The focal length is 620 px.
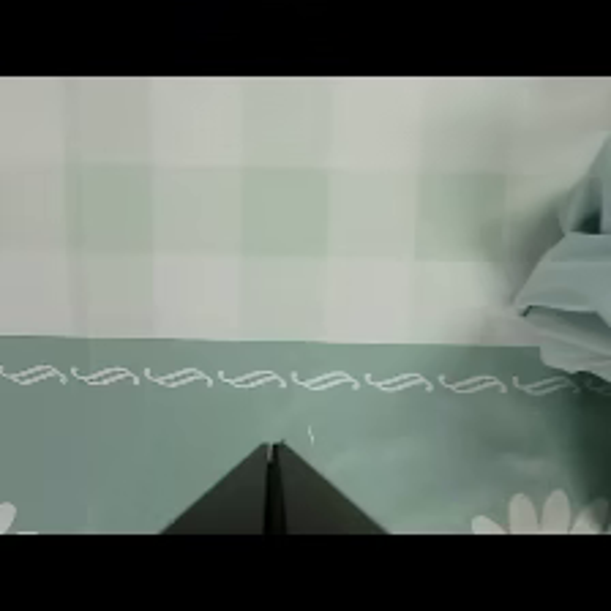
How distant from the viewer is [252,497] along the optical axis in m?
0.150

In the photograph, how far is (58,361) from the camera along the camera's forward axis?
328mm

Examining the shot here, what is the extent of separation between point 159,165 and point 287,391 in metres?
0.133

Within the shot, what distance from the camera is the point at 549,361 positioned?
318 millimetres

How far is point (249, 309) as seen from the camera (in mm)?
324

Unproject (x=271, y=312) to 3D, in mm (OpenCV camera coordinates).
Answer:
(3, -14, 324)

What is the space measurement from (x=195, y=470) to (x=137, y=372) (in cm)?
6.3

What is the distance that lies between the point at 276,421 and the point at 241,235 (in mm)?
100

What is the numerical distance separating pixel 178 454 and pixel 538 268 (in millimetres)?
208

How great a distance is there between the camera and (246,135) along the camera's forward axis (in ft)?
1.007

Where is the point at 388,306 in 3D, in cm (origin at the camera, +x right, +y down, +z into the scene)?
(6.5, -1.7, 32.7)

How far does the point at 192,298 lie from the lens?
323mm

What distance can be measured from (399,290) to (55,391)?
0.189 metres

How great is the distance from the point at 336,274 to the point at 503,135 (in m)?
0.106

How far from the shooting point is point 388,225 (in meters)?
0.320

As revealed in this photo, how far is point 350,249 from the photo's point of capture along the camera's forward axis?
32.2 centimetres

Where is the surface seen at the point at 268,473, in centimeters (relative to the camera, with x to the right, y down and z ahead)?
(0.1, 3.7, 17.1)

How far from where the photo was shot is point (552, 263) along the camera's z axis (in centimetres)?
29.8
